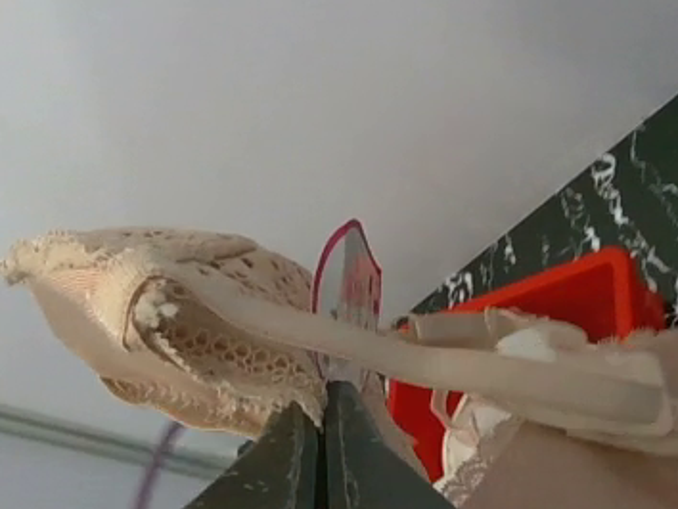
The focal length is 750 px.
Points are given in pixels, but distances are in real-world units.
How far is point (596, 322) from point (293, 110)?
336 millimetres

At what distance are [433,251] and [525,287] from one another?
8.16 inches

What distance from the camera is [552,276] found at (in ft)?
2.142

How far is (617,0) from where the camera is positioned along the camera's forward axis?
2.118 ft

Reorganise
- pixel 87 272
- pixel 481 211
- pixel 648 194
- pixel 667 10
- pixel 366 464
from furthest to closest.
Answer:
pixel 481 211 → pixel 648 194 → pixel 667 10 → pixel 87 272 → pixel 366 464

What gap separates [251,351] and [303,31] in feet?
1.746

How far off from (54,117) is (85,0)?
0.419 feet

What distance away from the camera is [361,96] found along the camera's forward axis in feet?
2.295

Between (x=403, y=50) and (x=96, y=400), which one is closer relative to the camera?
(x=403, y=50)

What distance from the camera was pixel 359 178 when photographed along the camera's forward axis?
0.777 meters

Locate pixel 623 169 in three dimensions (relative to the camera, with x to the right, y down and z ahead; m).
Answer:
(0.278, -0.083, 0.740)

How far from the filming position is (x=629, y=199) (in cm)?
72.0

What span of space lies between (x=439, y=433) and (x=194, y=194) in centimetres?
35.4

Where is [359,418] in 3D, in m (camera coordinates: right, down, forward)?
(0.003, 0.025, 0.114)

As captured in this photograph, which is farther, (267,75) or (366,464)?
(267,75)

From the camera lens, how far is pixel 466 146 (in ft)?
2.477

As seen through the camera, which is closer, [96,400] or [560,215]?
[560,215]

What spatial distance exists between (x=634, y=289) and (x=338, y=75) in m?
0.313

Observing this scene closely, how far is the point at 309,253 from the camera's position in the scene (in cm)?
86.0

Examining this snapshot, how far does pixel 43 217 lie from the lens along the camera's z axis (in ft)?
2.572

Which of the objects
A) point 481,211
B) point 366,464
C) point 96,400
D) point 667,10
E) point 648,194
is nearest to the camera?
point 366,464

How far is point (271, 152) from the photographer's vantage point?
0.742m

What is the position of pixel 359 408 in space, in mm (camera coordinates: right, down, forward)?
(3, 25, 119)
